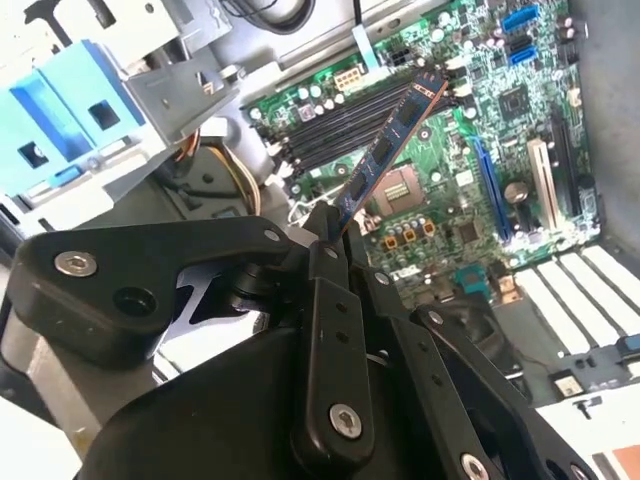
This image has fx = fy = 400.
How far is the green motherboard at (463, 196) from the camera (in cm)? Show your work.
Physical span: about 25.2 cm
Endpoints: (398, 31), (505, 301)
Span in pixels = sqrt((505 - 398)^2 + (301 - 31)^2) = 290 px
Distance = focal length * physical span / span in pixels = 400 * 25.2 / 290 = 34.8 cm
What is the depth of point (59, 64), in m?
0.163
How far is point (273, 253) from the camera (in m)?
0.105
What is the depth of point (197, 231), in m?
0.095
